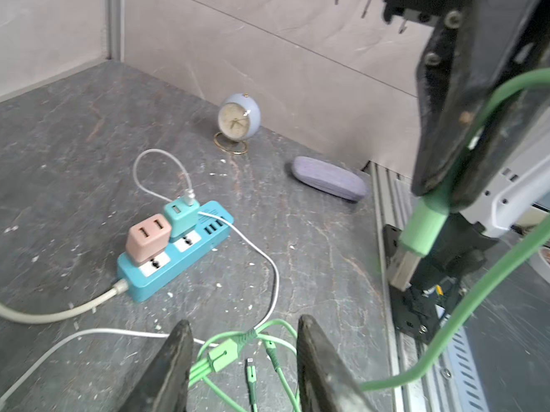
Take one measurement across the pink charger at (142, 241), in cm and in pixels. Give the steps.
Actual size ≈ 5.5 cm
Edges: (126, 252), (170, 224)
Apparent size = √((170 − 126)² + (252 − 224)²) = 52 px
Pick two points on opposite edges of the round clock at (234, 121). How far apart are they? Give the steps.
Actual size ≈ 8.4 cm
Edges: (218, 117), (258, 129)
Apparent size = √((258 − 218)² + (129 − 117)²) = 42 px
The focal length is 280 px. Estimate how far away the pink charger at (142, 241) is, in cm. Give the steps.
Distance = focal length × actual size / apparent size = 280 × 5.5 / 52 = 29.6 cm
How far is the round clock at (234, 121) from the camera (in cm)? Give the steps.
Distance = focal length × actual size / apparent size = 280 × 8.4 / 42 = 56.0 cm
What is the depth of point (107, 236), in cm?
36.7
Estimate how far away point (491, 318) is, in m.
0.453
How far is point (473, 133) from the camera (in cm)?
8.8
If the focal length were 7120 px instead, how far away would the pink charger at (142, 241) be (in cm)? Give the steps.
Distance = focal length × actual size / apparent size = 7120 × 5.5 / 52 = 753.1 cm
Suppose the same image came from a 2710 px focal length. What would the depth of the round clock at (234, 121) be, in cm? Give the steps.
Distance = focal length × actual size / apparent size = 2710 × 8.4 / 42 = 542.0 cm
